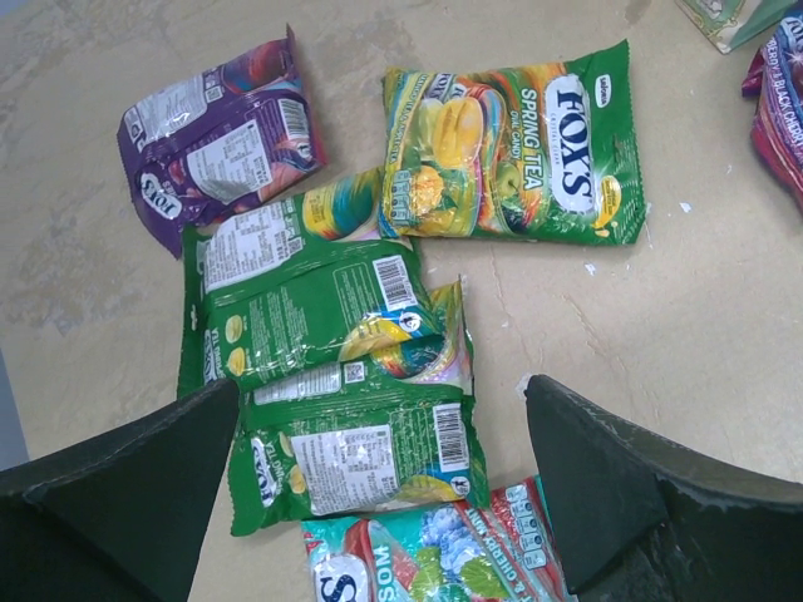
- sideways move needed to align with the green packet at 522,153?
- 80 millimeters right.
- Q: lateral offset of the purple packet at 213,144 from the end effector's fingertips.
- 128 millimeters left.
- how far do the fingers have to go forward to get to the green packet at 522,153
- 190 millimeters.
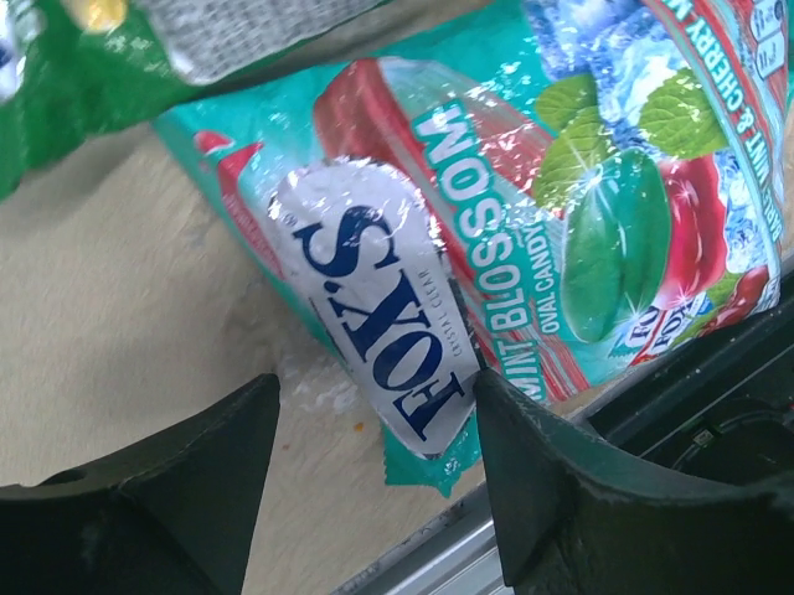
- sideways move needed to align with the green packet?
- 49 millimeters left.
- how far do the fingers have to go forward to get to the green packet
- 9 millimeters.
